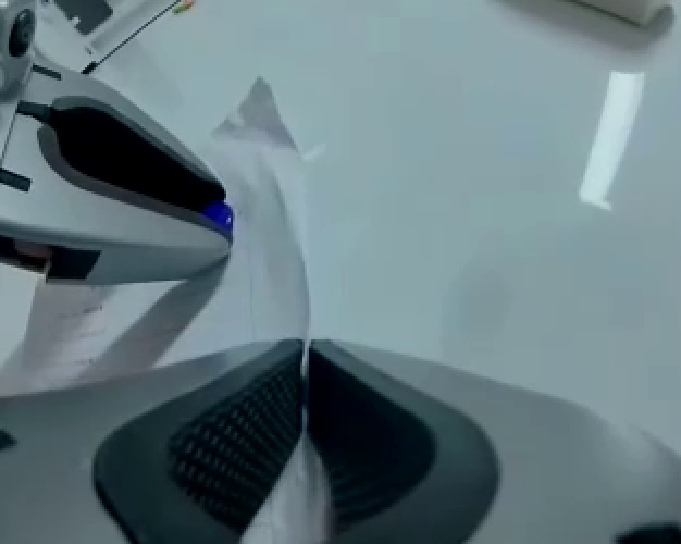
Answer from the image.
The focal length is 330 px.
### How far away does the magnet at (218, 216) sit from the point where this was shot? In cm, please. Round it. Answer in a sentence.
From where the picture was taken, the magnet at (218, 216) is about 15 cm away.

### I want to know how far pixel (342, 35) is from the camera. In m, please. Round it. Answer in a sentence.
The depth of pixel (342, 35) is 0.21 m.

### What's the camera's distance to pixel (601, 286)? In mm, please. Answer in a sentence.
Along the camera's viewing axis, pixel (601, 286) is 99 mm out.

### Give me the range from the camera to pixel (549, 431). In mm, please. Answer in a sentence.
Seen from the camera, pixel (549, 431) lies at a depth of 103 mm.

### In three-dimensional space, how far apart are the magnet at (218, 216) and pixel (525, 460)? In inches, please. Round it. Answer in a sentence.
The actual distance between the magnet at (218, 216) and pixel (525, 460) is close to 6 in.

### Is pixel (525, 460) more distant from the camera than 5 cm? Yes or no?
Yes

